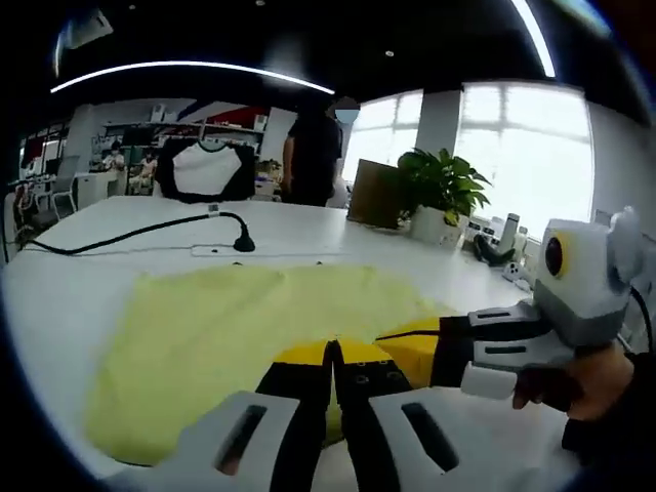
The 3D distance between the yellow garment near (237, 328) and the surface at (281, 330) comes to 37 mm.
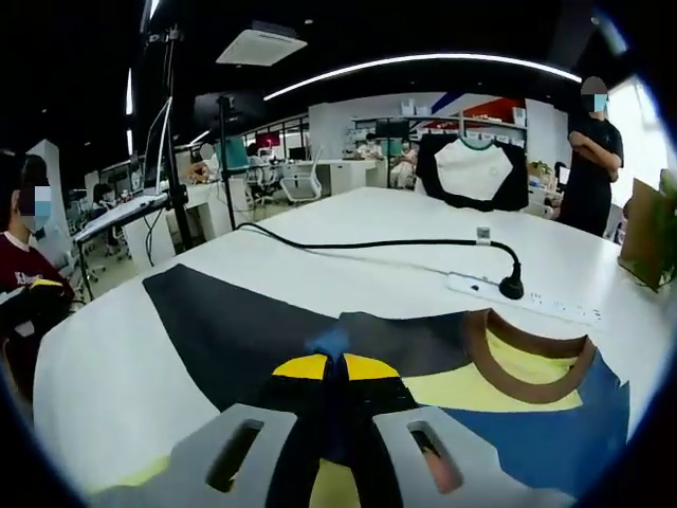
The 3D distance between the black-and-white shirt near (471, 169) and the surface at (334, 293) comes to 776 mm.
